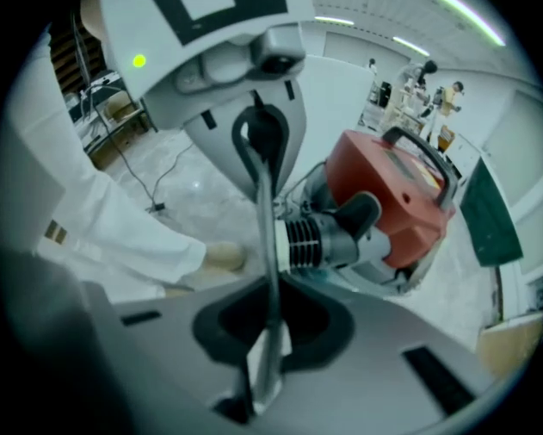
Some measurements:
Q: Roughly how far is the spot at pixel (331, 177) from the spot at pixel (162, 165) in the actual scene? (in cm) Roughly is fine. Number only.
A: 117
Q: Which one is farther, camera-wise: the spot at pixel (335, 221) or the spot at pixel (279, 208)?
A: spot at pixel (279, 208)
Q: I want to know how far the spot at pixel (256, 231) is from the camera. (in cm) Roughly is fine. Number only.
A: 57
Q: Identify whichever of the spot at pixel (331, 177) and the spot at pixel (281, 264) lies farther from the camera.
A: spot at pixel (331, 177)
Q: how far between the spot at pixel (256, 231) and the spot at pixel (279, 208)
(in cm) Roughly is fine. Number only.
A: 15
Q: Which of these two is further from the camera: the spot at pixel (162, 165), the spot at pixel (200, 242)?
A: spot at pixel (162, 165)
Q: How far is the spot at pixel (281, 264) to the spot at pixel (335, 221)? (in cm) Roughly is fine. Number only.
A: 7
